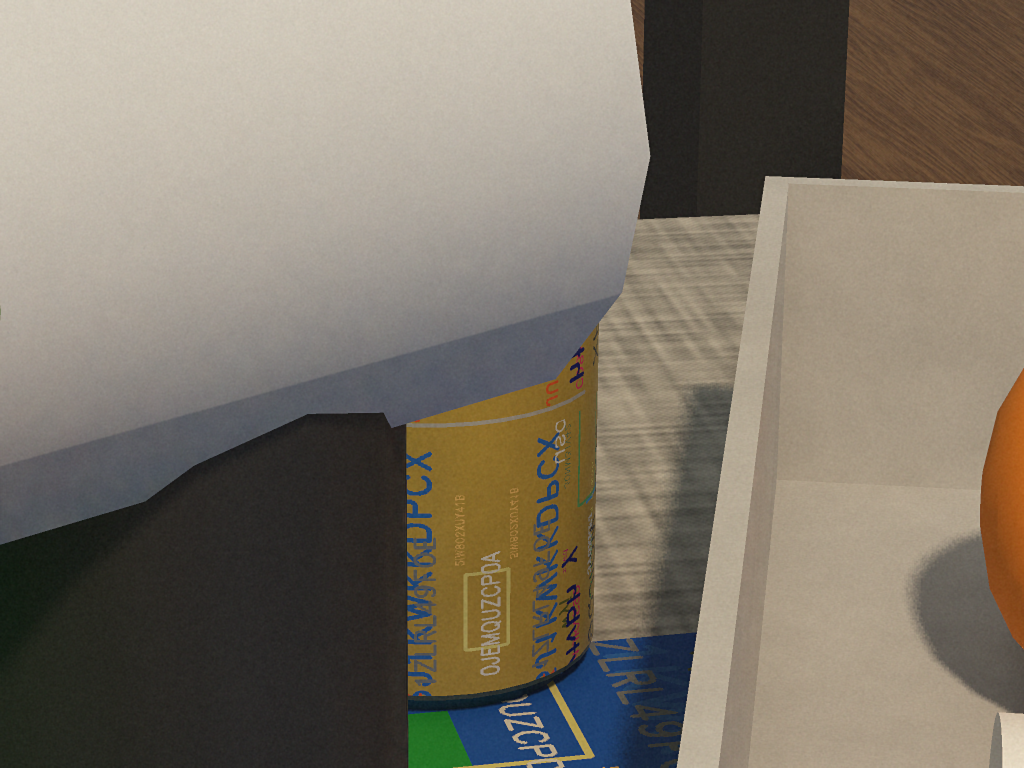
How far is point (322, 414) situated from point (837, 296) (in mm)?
383

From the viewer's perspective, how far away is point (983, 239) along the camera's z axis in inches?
25.40

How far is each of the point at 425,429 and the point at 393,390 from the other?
250 mm

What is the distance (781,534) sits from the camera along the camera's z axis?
0.64m

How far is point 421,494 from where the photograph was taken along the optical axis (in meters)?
0.54

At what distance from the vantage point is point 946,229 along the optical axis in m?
0.65

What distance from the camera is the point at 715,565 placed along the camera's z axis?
0.44m

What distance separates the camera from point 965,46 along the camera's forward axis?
402.1 cm

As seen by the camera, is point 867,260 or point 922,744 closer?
point 922,744

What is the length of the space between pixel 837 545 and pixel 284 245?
1.266 feet

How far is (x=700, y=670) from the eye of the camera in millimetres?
406

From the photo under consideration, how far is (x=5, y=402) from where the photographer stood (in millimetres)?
249

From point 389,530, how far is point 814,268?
0.36m

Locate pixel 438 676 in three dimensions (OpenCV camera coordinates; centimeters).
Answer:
(-1.4, 5.7, 55.5)

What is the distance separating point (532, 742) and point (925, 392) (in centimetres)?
15.8

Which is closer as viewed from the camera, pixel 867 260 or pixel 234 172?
pixel 234 172

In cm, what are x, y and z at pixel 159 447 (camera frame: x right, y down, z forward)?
(-3.3, 0.6, 26.8)

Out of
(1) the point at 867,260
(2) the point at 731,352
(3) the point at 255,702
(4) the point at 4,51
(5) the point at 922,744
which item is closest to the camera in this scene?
(4) the point at 4,51

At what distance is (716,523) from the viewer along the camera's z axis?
45.7 centimetres

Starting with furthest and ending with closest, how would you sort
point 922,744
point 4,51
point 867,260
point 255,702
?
point 867,260 > point 922,744 > point 255,702 > point 4,51

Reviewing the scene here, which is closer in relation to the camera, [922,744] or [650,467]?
[922,744]

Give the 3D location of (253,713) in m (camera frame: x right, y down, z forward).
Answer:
(-0.026, 0.033, 0.288)

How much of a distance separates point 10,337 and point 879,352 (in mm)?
431
